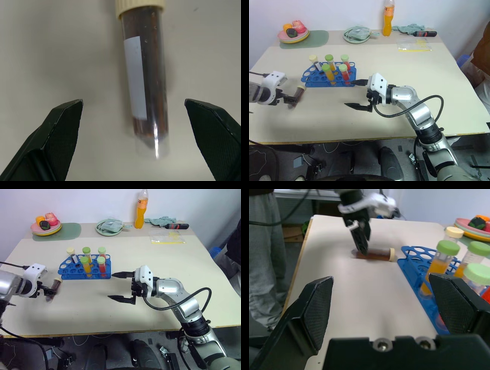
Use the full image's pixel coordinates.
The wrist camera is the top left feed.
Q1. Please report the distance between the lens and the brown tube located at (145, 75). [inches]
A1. 4.1

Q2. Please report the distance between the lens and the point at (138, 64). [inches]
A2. 4.0

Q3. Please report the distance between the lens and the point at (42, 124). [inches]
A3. 2.6

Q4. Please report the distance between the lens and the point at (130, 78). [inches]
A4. 4.4

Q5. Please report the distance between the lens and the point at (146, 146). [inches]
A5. 4.6

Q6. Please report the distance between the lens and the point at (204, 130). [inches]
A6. 3.1

